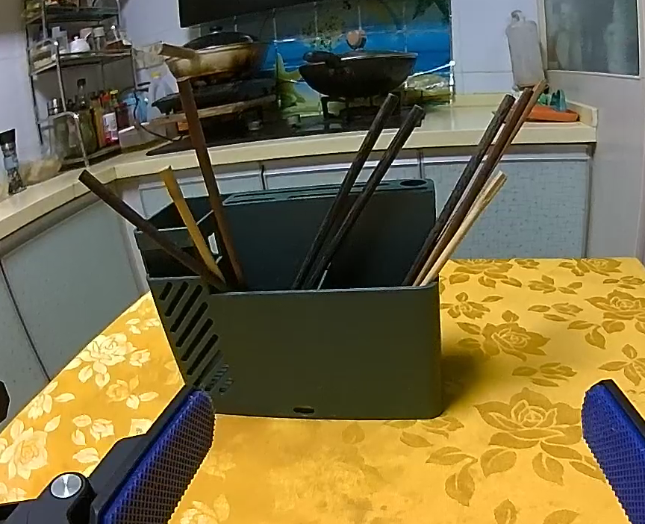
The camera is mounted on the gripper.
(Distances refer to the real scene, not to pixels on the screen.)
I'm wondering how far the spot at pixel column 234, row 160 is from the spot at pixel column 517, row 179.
About 64.4 cm.

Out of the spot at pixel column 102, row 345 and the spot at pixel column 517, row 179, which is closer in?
The spot at pixel column 102, row 345.

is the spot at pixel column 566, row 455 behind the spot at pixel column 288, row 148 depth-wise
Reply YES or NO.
NO.

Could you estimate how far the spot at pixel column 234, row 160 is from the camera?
About 105.0 cm.

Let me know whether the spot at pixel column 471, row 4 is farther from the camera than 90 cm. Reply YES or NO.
YES.

